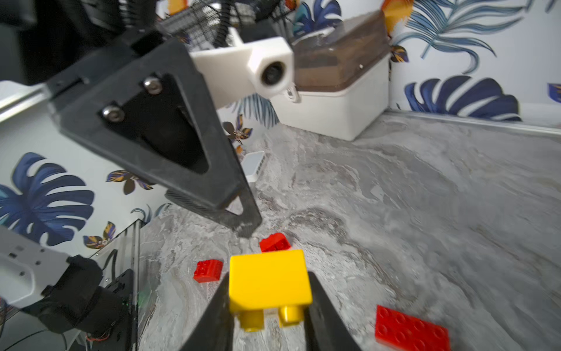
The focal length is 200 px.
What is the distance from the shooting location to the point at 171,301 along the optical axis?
0.37 metres

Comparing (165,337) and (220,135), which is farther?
(165,337)

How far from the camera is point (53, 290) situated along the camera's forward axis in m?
0.30

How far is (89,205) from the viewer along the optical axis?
585 millimetres

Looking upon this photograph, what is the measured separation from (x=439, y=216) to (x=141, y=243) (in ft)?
2.24

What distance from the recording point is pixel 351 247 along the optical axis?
31.1cm

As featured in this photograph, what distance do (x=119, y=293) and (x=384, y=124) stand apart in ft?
2.36

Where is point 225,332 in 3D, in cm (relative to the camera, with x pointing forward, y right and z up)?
(7.2, -1.7, -5.5)

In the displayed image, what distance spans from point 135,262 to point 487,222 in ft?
2.31

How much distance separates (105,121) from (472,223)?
40.7cm

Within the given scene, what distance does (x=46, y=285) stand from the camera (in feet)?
0.96

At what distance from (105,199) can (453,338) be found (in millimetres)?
807

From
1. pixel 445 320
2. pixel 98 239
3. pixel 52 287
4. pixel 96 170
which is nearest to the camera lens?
pixel 445 320

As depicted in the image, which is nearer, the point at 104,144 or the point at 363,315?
the point at 104,144

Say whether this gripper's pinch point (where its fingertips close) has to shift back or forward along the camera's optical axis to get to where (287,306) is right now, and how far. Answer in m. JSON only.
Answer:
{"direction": "back", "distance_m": 0.018}

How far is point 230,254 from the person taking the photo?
1.306 ft

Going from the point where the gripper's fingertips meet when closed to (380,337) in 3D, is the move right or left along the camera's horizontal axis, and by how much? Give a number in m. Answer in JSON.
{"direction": "right", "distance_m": 0.119}

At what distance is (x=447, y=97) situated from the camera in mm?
458

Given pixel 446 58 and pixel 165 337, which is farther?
pixel 446 58

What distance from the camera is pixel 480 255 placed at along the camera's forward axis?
0.798 feet

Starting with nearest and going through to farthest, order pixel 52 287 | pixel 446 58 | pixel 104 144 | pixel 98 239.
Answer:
pixel 104 144 → pixel 52 287 → pixel 446 58 → pixel 98 239

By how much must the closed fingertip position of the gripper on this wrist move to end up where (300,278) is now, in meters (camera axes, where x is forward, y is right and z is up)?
(-0.013, 0.011, 0.009)

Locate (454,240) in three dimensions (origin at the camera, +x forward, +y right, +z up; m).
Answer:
(0.264, 0.246, -0.086)

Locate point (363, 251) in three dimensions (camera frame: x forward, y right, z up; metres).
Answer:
(0.300, 0.140, -0.114)

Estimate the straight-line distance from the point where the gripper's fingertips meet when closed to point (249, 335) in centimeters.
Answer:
25.1

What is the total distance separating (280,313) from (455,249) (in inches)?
11.85

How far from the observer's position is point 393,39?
47.1cm
